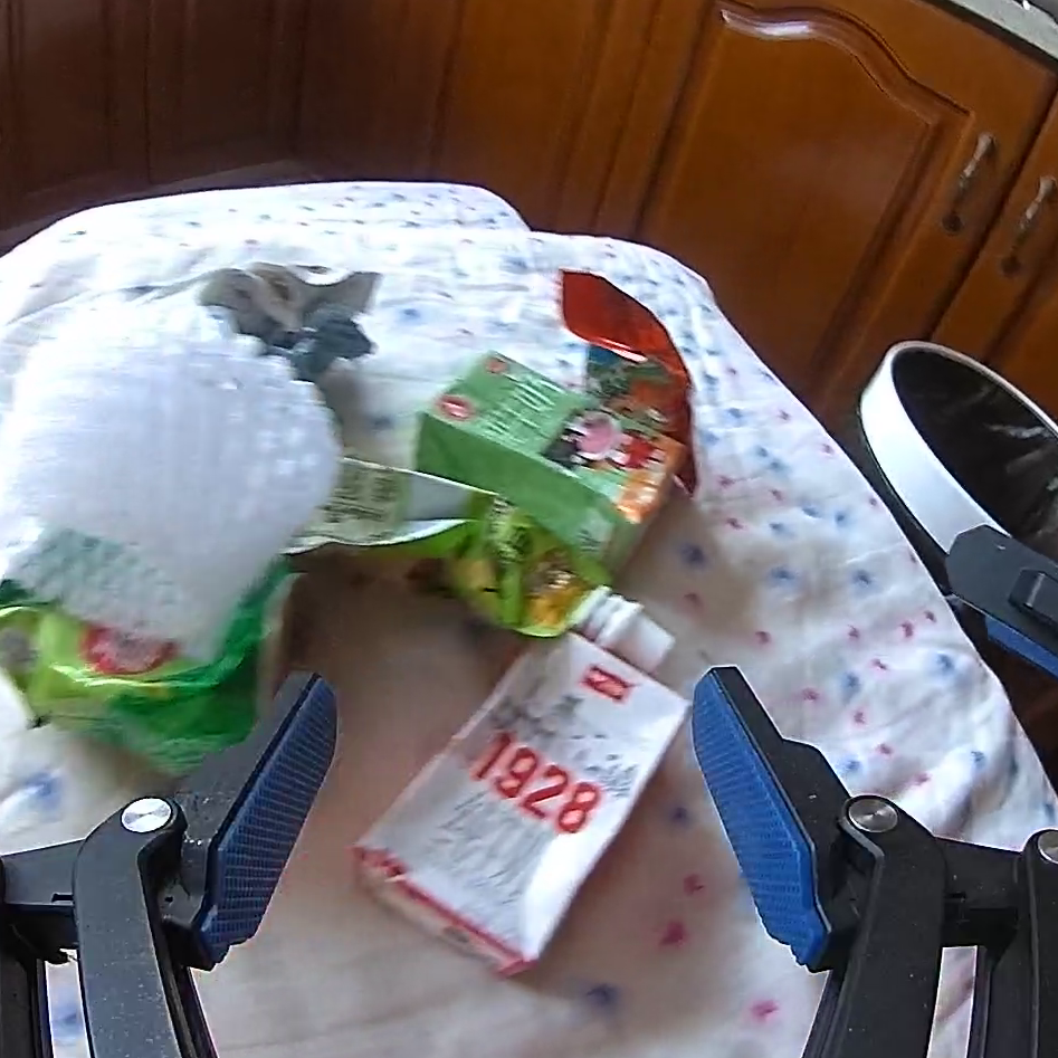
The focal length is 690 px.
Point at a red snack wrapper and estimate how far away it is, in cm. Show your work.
Pixel: (637, 372)
Edge pixels: (560, 281), (692, 436)
Size in pixels = sqrt((692 - 560)**2 + (436 - 281)**2) = 204 px
Physical size ~ 7.4 cm
Depth = focal length * physical size / size in pixels = 690 * 7.4 / 204 = 25.0 cm
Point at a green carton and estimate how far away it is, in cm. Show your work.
Pixel: (593, 473)
Edge pixels: (441, 395), (657, 509)
Size in pixels = sqrt((657 - 441)**2 + (509 - 395)**2) = 244 px
Physical size ~ 8.3 cm
Depth = focal length * physical size / size in pixels = 690 * 8.3 / 244 = 23.5 cm
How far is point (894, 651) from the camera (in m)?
0.235
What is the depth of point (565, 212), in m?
0.906
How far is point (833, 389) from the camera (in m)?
0.702
